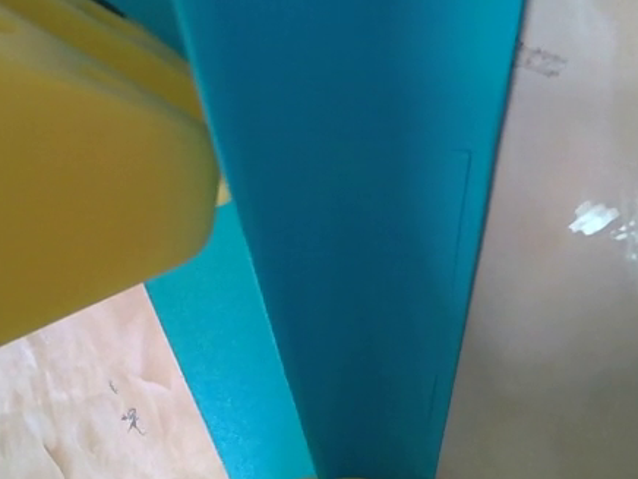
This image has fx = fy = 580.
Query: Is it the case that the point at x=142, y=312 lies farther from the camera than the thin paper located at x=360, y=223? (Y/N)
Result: Y
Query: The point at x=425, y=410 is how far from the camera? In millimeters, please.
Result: 82 millimeters.
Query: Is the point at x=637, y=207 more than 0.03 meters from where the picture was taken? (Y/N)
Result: Y
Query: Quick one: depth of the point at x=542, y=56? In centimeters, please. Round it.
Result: Around 7 centimeters.
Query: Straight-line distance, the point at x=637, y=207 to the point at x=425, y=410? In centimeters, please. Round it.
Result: Somewhere around 4 centimeters.
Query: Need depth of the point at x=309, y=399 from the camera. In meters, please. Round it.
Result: The point at x=309, y=399 sits about 0.09 meters away.
